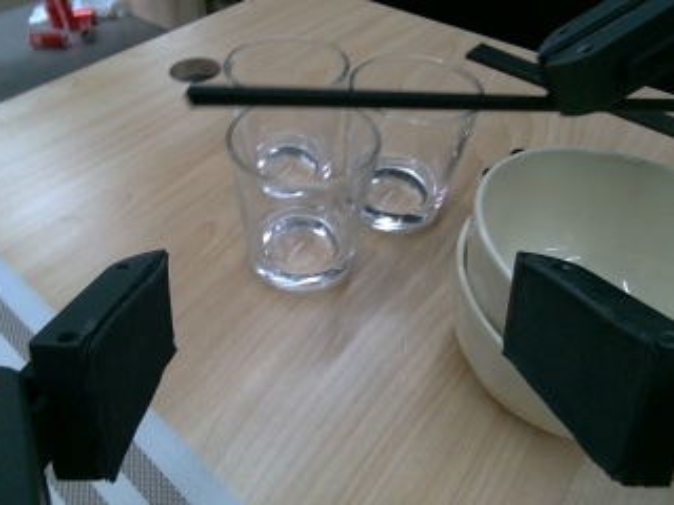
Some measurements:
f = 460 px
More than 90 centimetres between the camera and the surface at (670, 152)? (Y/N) N.
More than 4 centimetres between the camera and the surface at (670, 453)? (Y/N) Y.
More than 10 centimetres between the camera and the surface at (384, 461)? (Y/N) Y.
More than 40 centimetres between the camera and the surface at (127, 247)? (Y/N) N.
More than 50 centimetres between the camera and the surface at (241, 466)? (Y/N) N.
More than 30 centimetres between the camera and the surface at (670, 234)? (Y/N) N.
